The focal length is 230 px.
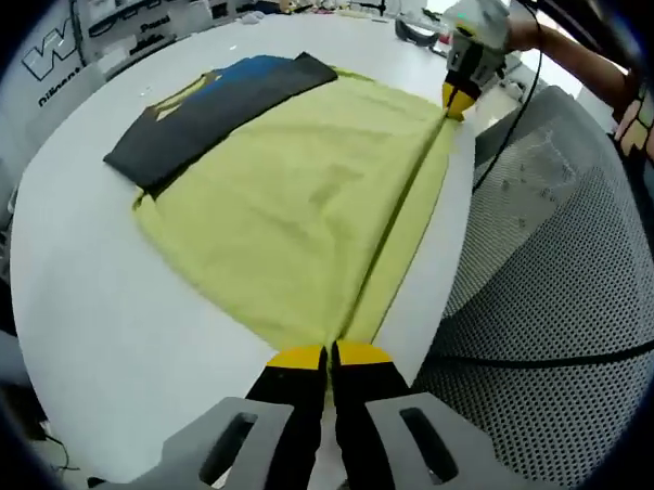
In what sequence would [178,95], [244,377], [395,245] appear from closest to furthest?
[244,377], [395,245], [178,95]

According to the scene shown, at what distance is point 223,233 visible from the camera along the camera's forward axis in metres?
0.151

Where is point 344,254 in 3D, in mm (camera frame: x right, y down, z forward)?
(11, 6, 149)

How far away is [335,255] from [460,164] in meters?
0.182

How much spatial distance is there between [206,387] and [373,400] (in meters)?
0.106

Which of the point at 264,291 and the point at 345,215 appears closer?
the point at 264,291

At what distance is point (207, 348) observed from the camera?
0.118 meters

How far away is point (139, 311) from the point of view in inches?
4.69

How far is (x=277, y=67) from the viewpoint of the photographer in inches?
10.77

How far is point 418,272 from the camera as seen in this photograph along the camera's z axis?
6.03 inches

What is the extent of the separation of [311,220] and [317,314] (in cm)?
6.5

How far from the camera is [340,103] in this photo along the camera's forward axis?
238 mm

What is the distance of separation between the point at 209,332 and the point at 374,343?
0.335 feet

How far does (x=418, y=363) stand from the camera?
0.417 ft

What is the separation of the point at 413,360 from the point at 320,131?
8.31 inches

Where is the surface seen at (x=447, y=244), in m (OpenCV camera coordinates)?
(0.096, 0.000, 0.166)

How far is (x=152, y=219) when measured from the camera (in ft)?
0.491

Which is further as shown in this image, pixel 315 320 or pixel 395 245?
pixel 395 245

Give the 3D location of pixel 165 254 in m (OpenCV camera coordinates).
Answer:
(-0.119, 0.007, 0.140)

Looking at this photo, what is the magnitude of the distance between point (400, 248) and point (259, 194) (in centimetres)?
11.2

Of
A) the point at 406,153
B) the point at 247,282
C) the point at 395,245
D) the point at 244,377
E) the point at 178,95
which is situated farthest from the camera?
the point at 178,95

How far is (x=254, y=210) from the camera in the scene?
161 mm

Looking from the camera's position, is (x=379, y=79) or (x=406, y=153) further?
(x=379, y=79)
